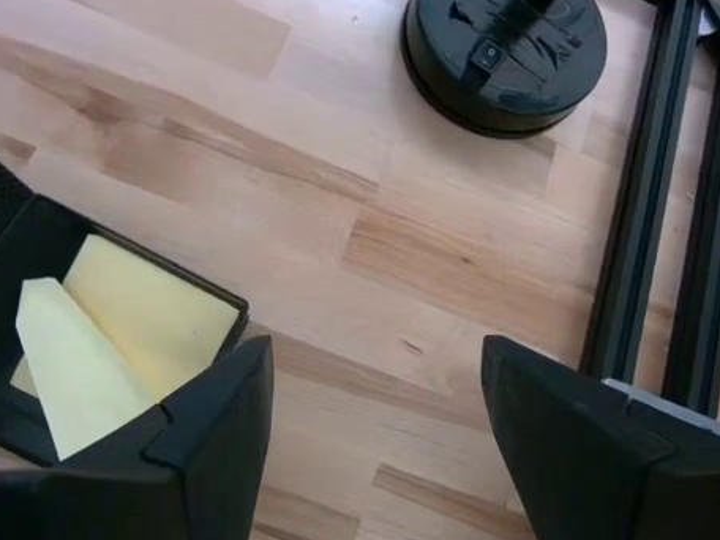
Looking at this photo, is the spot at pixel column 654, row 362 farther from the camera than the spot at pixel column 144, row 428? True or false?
True
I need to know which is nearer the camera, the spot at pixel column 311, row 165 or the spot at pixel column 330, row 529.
The spot at pixel column 330, row 529
